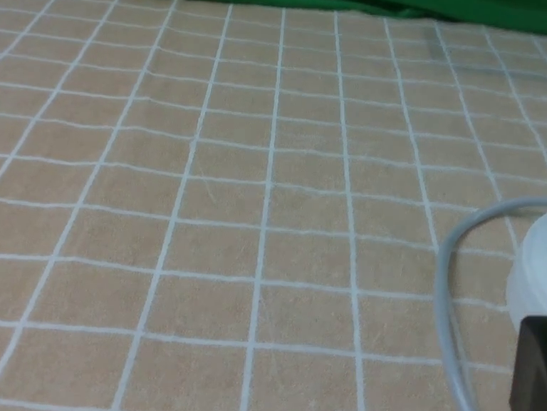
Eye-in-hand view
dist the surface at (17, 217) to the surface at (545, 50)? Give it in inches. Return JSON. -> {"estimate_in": 19.6}
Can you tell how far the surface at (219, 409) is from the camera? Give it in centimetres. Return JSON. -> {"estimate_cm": 27.3}
